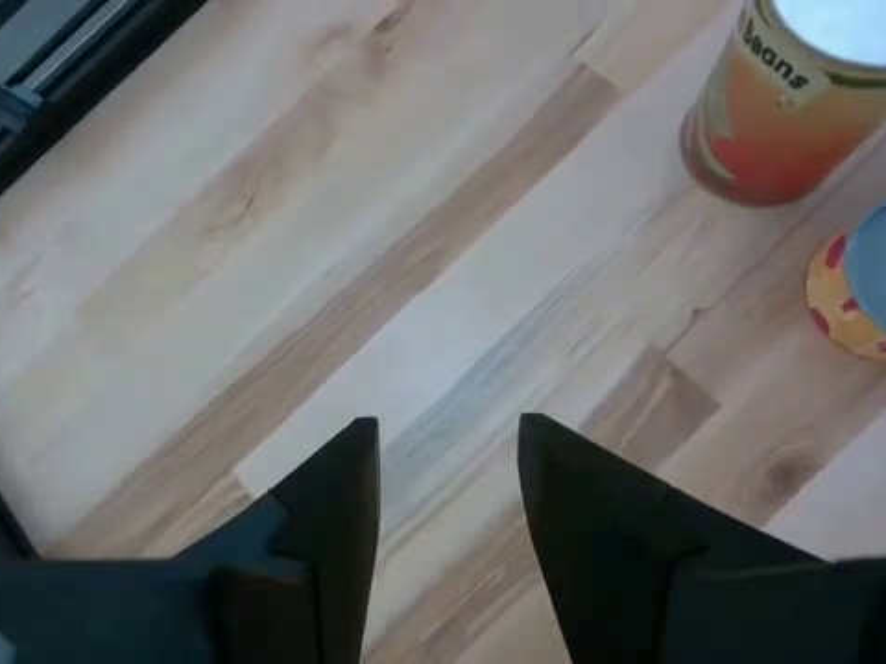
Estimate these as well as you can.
Would a depth camera at this viewpoint give the black frame rail seen at <35, 113> a greater depth reading than the yellowish can seen at <826, 61>?
yes

Moving at the same steady speed straight from the camera, which could the gripper reach first, the black frame rail seen at <35, 113> or the yellowish can seen at <826, 61>?
the yellowish can

Which side of the yellowish can seen at <826, 61>, left or right from the camera's view, can a gripper come in from sideways with no risk of bumping the black frame rail seen at <35, 113>?
right

In this photo, which edge of the black frame rail seen at <35, 113> faces toward the yellowish can seen at <826, 61>: left or right?
right

